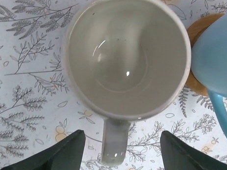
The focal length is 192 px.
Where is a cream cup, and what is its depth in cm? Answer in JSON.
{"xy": [126, 53], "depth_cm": 17.8}
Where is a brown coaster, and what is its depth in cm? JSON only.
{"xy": [195, 29], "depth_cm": 20.3}
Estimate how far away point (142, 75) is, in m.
0.179
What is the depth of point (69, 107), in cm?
21.1
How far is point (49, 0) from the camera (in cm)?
18.9
